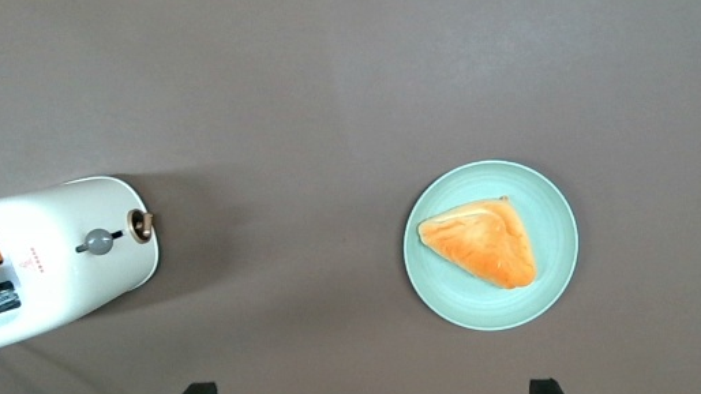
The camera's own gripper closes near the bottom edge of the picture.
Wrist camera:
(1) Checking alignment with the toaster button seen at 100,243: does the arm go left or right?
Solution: left
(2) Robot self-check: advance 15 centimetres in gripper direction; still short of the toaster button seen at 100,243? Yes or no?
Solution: Yes
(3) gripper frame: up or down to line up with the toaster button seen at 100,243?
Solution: Down
